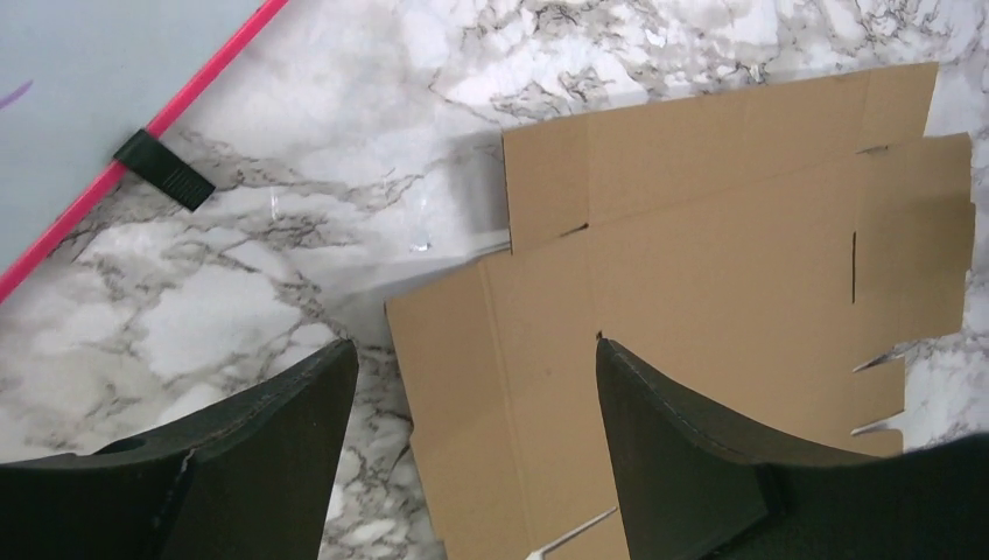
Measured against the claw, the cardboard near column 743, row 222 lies right.
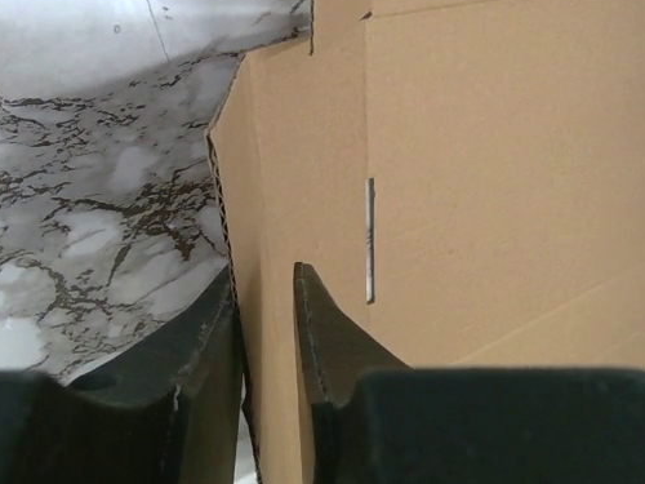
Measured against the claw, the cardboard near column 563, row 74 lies right.
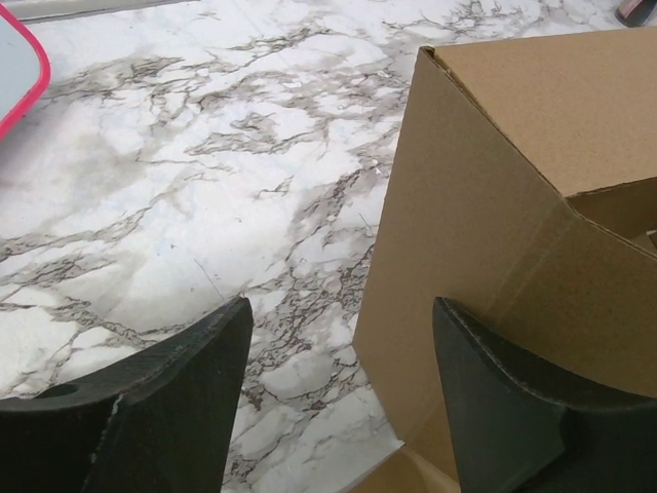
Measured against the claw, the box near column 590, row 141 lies right.
